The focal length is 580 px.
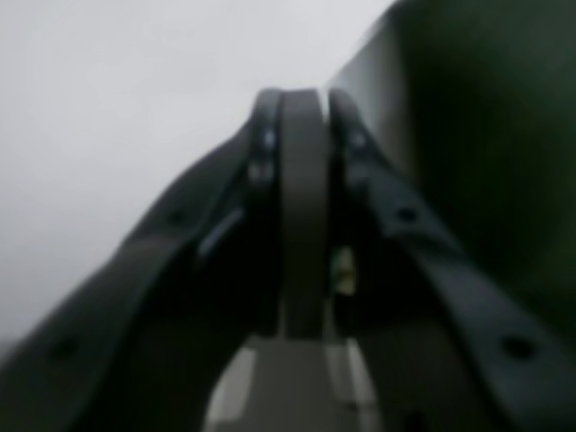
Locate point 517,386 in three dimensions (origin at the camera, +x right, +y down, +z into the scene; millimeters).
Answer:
(23, 17, 58)

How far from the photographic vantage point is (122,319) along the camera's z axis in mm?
66

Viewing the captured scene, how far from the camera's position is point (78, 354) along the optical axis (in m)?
0.062

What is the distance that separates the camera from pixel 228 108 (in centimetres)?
12.8

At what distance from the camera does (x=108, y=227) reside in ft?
0.420

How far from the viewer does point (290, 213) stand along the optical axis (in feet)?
0.315

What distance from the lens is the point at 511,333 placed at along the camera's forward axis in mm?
65

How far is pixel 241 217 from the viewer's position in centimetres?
8.9

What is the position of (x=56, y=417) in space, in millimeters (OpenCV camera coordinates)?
(-21, 18, 54)

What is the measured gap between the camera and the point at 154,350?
7.0 centimetres

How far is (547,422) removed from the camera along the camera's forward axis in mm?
55
